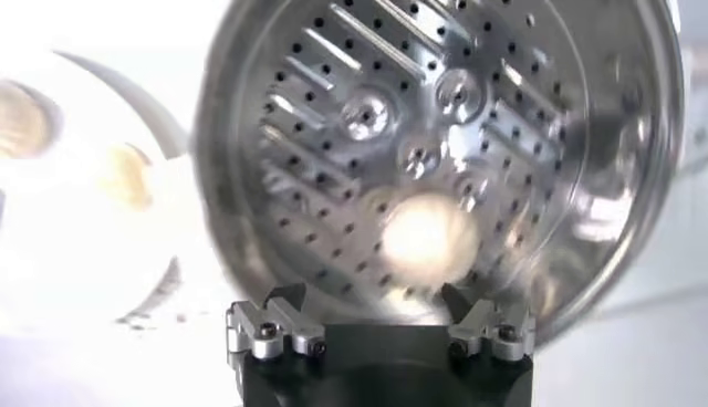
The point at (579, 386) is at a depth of 40.3 cm.
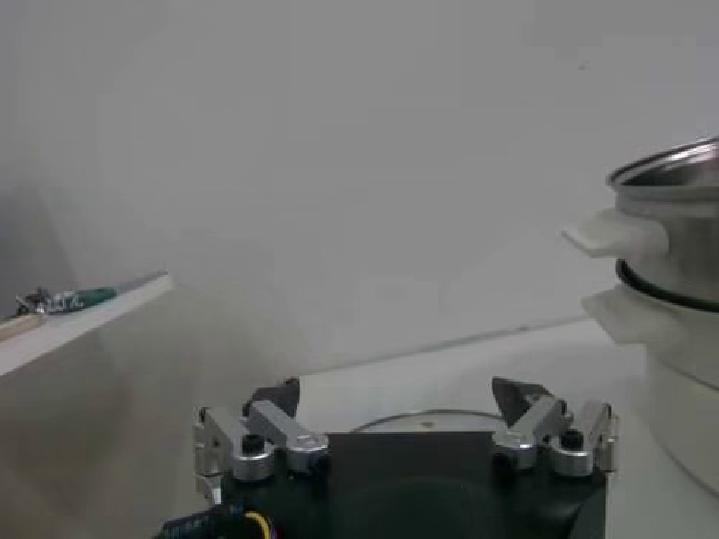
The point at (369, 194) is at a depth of 67.3 cm.
